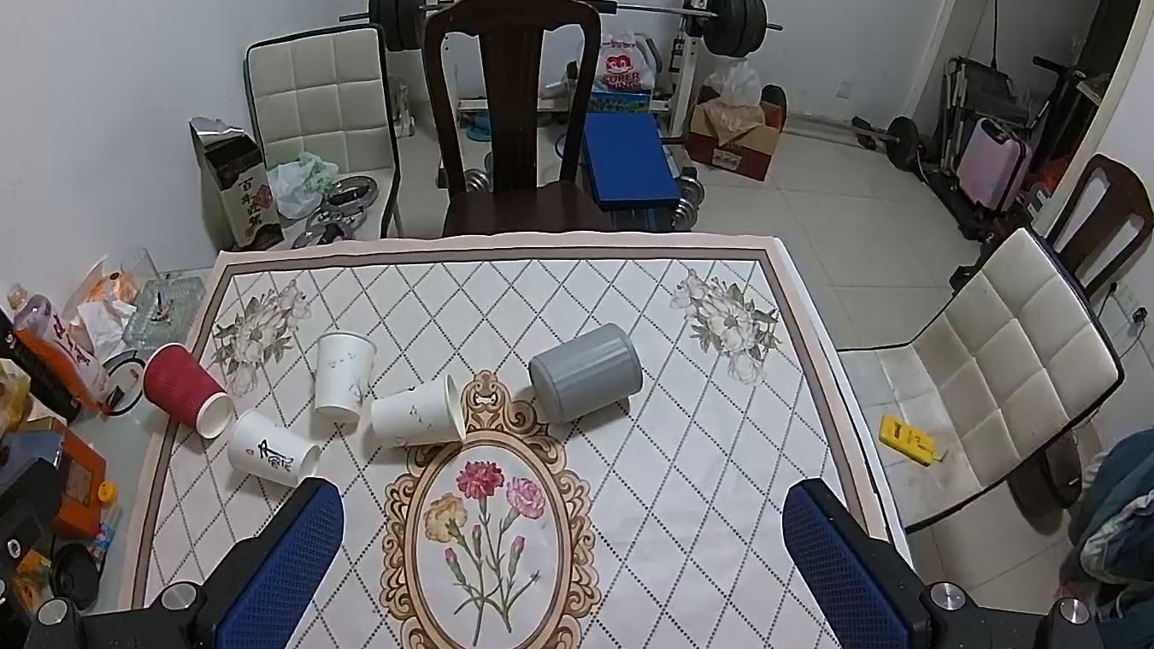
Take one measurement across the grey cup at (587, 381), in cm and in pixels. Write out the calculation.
Actual size ≈ 7.9 cm
Edge pixels: (570, 340), (599, 409)
Size in the image = √((599 − 570)² + (409 − 340)²) = 75 px
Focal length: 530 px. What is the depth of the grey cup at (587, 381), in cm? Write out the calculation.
Distance from the camera = focal length × actual size ÷ size in the image = 530 × 7.9 ÷ 75 = 55.8 cm
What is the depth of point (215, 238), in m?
1.094
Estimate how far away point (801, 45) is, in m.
2.173
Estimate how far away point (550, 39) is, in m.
2.040
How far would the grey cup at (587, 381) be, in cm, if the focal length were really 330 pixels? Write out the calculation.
Distance from the camera = focal length × actual size ÷ size in the image = 330 × 7.9 ÷ 75 = 34.8 cm
